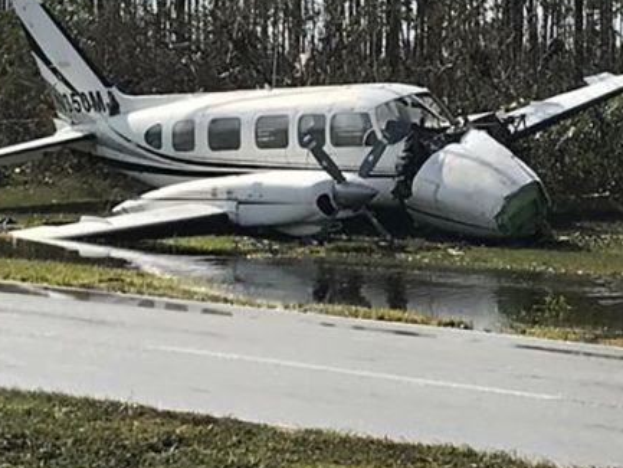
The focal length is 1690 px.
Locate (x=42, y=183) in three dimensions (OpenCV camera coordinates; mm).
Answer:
(-6292, -1191, 39931)

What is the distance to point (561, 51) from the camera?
1559 inches

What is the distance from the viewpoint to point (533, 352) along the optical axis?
1516 centimetres

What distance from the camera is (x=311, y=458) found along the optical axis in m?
9.36

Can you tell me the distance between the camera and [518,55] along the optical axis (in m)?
38.8

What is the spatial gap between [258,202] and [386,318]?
10.9 meters

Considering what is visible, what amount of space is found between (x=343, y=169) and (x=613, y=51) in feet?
72.9

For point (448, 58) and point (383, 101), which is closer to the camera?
point (383, 101)

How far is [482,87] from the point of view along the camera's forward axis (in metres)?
37.5

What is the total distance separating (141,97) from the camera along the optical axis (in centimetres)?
3496

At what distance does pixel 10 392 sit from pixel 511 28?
31.8 meters

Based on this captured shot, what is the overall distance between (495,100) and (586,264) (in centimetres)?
1229

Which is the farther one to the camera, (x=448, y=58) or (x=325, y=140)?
(x=448, y=58)

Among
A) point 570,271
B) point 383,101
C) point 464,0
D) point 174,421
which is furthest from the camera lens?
point 464,0

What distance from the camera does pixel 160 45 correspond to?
1698 inches

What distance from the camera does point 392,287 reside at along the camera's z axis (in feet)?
72.1

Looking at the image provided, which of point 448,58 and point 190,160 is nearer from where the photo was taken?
point 190,160

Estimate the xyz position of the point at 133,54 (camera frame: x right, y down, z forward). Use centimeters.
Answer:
(-455, -460, 4321)

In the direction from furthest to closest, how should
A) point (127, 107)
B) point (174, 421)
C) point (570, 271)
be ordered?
point (127, 107)
point (570, 271)
point (174, 421)

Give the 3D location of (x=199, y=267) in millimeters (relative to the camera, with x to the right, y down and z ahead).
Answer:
(-1622, 475, 24643)

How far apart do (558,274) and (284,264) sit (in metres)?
4.10

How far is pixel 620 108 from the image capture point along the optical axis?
114 ft

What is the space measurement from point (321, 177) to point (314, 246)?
4.87 feet
